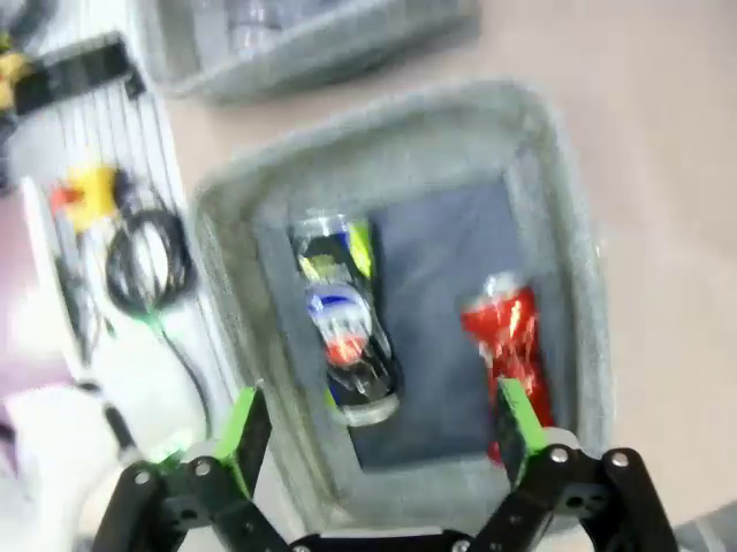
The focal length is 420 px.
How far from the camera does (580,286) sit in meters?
0.214

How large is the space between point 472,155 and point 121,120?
0.513m

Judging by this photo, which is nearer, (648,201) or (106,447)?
(648,201)

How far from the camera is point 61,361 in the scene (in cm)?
54.4

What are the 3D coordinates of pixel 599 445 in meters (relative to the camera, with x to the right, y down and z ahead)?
(0.141, 0.099, 0.215)

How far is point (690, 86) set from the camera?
0.220m

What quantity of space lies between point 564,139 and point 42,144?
76.5 cm

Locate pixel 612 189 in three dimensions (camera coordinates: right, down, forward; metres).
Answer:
(0.171, -0.067, 0.254)

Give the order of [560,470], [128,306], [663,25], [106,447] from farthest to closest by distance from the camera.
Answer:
1. [128,306]
2. [106,447]
3. [663,25]
4. [560,470]

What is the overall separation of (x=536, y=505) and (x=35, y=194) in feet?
2.492

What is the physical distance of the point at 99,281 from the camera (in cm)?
52.7

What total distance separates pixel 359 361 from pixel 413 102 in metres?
0.160

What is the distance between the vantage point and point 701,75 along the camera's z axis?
0.703ft

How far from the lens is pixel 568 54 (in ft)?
0.790

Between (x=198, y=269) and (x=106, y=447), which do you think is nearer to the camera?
(x=198, y=269)

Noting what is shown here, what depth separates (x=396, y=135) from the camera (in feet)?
0.841

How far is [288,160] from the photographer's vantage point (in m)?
0.242

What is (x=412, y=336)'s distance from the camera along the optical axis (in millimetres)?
297

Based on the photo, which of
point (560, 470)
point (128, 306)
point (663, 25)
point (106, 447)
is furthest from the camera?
point (128, 306)

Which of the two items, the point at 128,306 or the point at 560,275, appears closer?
the point at 560,275

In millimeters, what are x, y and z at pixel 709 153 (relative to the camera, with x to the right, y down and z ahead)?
(257, -99, 227)

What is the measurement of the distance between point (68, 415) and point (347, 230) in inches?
14.24

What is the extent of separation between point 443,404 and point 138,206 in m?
0.467
